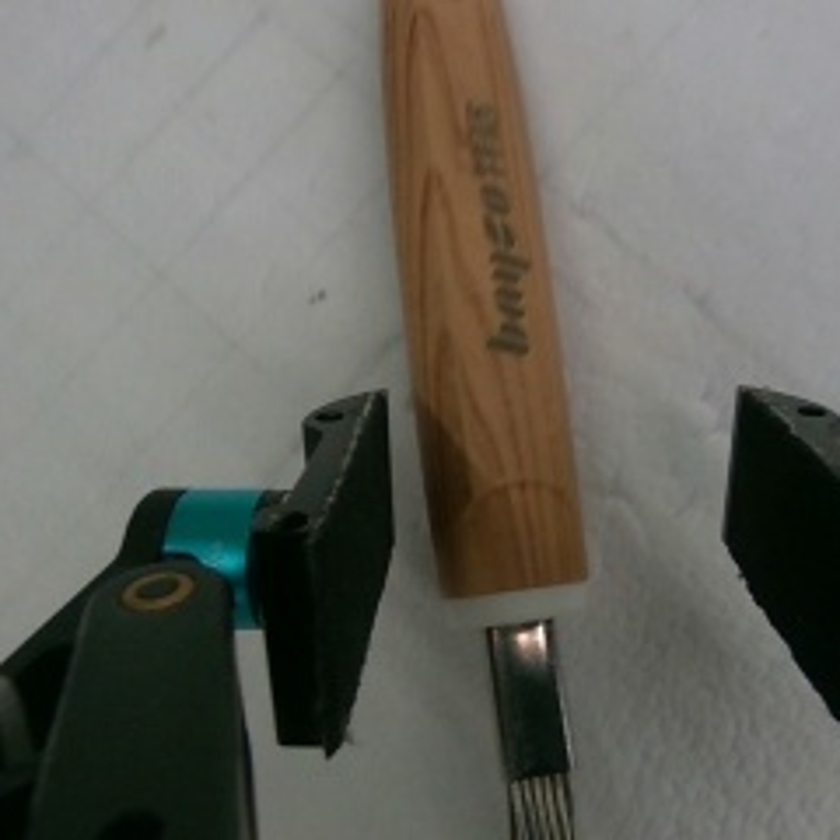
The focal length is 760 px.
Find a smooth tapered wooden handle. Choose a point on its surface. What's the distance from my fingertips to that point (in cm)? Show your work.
Where the fingertips would meet: at (542, 463), depth ≈ 11.2 cm
Smooth tapered wooden handle: at (463, 201), depth ≈ 10.7 cm
Forward = object depth − fingertip depth = 10.7 − 11.2 = -0.5 cm
Right of the fingertips ≈ -1.1 cm
Down from the fingertips ≈ -3.7 cm
Straight-line distance = √(forward² + right² + down²) = √((-0.5)² + (-1.1)² + (-3.7)²) = 3.9 cm
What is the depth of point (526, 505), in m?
0.102
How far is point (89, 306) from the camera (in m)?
0.128
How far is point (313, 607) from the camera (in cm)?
6.8
